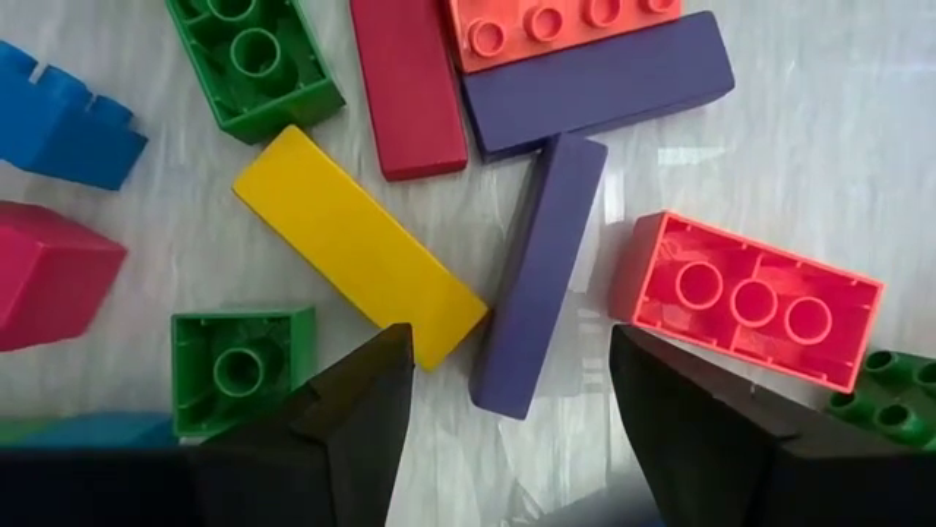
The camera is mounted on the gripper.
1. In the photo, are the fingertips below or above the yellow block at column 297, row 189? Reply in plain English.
In the photo, the fingertips are below the yellow block at column 297, row 189.
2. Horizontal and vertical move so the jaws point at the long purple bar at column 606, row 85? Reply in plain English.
Jog 1.2 inches right and 2.2 inches up.
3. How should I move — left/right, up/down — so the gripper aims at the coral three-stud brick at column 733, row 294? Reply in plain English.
Adjust 2.5 inches right and 0.1 inches up.
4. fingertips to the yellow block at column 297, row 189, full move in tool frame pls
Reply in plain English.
That's 2.3 inches left, 1.1 inches up and 1.3 inches forward.
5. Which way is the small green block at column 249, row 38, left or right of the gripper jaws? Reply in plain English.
For the small green block at column 249, row 38, it's left.
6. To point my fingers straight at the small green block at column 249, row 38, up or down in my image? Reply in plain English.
Up, toward the small green block at column 249, row 38.
